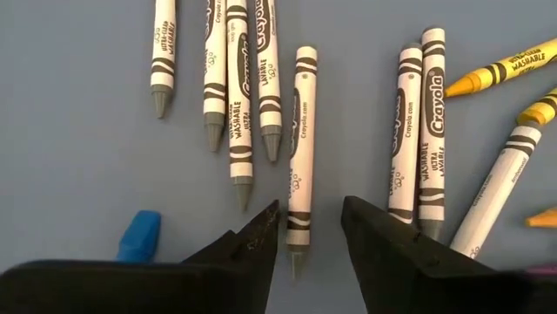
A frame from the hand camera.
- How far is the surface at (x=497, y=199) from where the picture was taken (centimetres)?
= 10.2
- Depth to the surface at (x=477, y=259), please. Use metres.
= 0.103
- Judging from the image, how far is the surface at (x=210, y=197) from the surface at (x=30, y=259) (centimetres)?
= 7.1
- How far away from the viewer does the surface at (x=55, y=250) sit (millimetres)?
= 105
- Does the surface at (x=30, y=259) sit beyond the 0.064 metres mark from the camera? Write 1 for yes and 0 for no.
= 1
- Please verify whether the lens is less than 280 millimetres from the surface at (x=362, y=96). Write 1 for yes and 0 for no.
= 1
